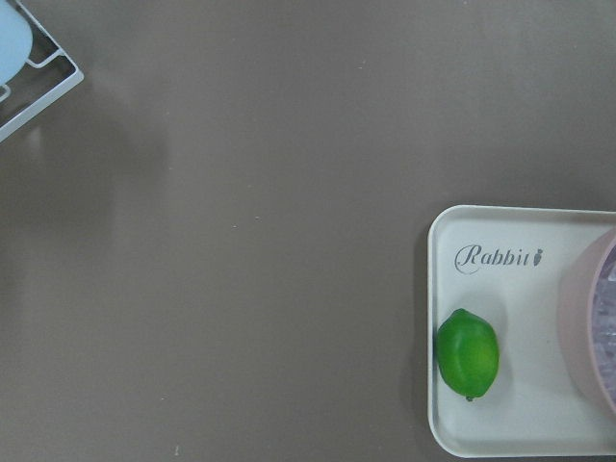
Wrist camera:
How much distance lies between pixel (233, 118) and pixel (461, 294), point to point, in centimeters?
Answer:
~26.4 centimeters
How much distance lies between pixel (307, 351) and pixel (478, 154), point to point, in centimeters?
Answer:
~24.7 centimeters
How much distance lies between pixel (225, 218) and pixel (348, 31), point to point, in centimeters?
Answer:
~21.8 centimeters
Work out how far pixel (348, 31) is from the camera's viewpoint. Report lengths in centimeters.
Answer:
Approximately 43.6 centimeters.
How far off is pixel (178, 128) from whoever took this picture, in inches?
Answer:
Somewhere near 16.0 inches.
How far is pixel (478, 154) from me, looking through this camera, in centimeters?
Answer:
About 43.2 centimeters from the camera.
